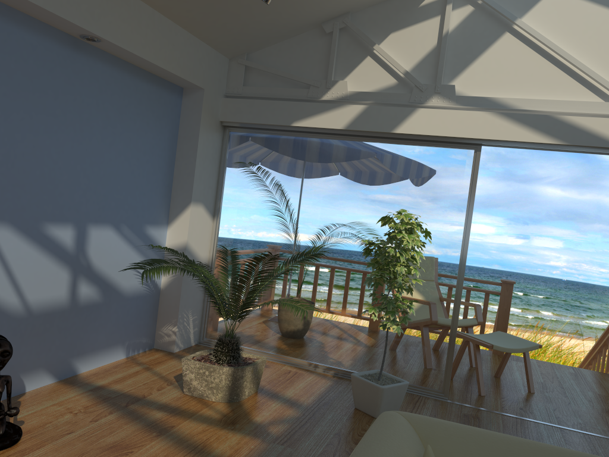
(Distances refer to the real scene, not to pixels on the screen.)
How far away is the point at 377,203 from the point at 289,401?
5.53 feet

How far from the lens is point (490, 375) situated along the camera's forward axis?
493cm

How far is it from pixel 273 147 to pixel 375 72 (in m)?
1.06

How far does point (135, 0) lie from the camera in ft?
11.2

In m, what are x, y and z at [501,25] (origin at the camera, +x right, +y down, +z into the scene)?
(1.47, -1.52, 3.95)

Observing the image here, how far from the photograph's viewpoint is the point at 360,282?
14.2ft

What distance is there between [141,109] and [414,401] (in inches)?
117

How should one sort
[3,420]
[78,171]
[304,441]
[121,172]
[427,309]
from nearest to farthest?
[3,420] < [304,441] < [78,171] < [121,172] < [427,309]

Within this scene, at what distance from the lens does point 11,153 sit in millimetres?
2921

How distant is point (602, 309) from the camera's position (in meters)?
9.46

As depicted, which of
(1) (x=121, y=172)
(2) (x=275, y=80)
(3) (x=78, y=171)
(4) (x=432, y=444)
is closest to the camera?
(4) (x=432, y=444)

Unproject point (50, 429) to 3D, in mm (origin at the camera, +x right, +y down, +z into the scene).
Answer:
(-1349, 1065, 2797)

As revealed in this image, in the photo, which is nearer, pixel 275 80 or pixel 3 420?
pixel 3 420

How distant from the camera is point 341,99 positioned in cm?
430

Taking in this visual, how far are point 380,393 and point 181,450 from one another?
4.41 feet

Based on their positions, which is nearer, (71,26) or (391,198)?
(71,26)

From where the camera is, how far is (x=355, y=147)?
434cm

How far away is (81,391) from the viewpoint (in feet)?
11.0

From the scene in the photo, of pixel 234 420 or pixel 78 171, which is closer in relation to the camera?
pixel 234 420

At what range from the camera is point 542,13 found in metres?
3.86

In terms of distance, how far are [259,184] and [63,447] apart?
2610 millimetres

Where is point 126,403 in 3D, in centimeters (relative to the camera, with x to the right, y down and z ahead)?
(-109, 108, 325)

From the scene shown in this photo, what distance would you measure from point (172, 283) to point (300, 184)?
1.36 meters
